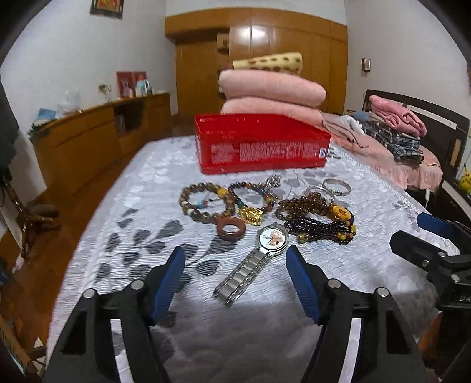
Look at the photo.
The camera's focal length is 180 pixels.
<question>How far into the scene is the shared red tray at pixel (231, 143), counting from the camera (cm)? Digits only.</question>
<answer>26</answer>
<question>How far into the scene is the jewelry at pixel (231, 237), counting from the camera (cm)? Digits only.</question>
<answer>17</answer>
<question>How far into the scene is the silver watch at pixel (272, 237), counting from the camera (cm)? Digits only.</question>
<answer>16</answer>
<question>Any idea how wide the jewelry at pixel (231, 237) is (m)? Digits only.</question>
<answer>0.03</answer>
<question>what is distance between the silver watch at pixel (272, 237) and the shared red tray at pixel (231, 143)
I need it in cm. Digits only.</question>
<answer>16</answer>
